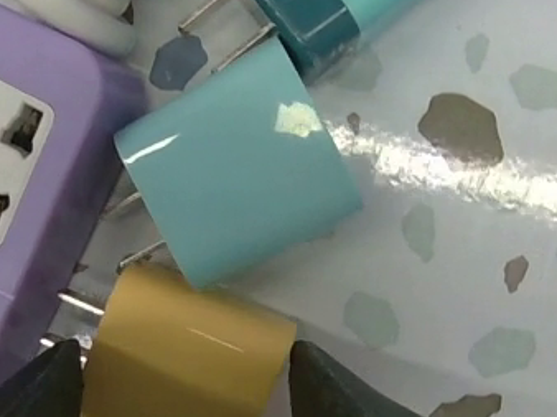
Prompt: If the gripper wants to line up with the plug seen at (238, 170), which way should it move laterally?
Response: Right.

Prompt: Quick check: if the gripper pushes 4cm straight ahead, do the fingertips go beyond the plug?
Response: Yes.

